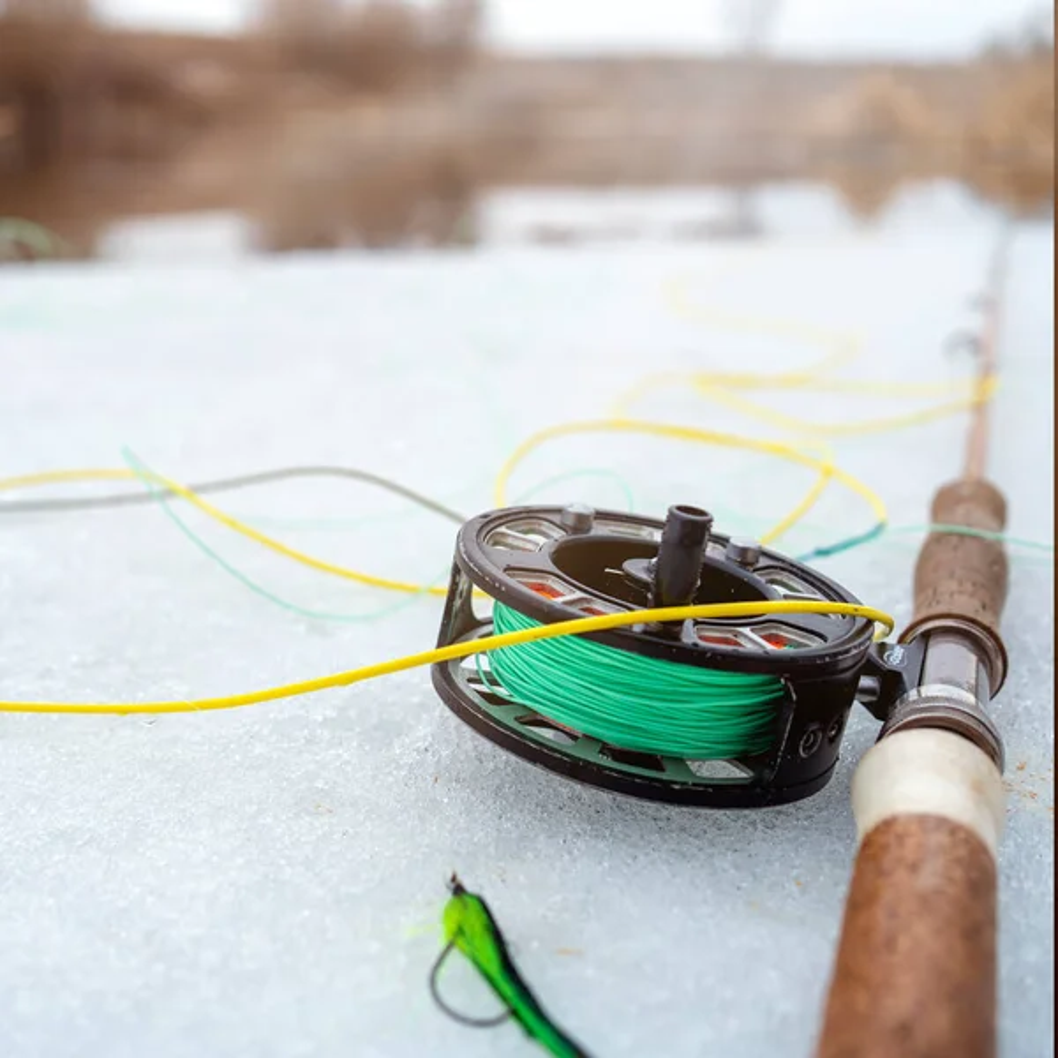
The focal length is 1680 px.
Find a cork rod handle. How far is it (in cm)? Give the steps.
Location: (963, 559)
Endpoints: (954, 616), (974, 482)
Span in the image = sqrt((974 - 954)^2 + (616 - 482)^2) = 135 px
True span: about 3.6 cm
Distance = focal length * true span / span in the image = 1680 * 3.6 / 135 = 44.8 cm
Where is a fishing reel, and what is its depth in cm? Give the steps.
Location: (644, 579)
Endpoints: (450, 589), (887, 706)
Span in the image = sqrt((887 - 450)^2 + (706 - 589)^2) = 452 px
True span: about 10.2 cm
Distance = focal length * true span / span in the image = 1680 * 10.2 / 452 = 37.9 cm
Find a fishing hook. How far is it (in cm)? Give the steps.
Location: (447, 1007)
Endpoints: (434, 963), (484, 1027)
Span in the image = sqrt((484 - 434)^2 + (1027 - 963)^2) = 81 px
True span: about 1.6 cm
Distance = focal length * true span / span in the image = 1680 * 1.6 / 81 = 33.2 cm
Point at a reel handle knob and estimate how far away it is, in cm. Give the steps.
Location: (681, 556)
Endpoints: (669, 605), (692, 506)
Span in the image = sqrt((692 - 669)^2 + (605 - 506)^2) = 102 px
True span: about 2.2 cm
Distance = focal length * true span / span in the image = 1680 * 2.2 / 102 = 36.2 cm
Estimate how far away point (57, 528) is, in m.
0.558
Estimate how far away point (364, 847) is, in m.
0.371
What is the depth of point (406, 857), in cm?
36.7
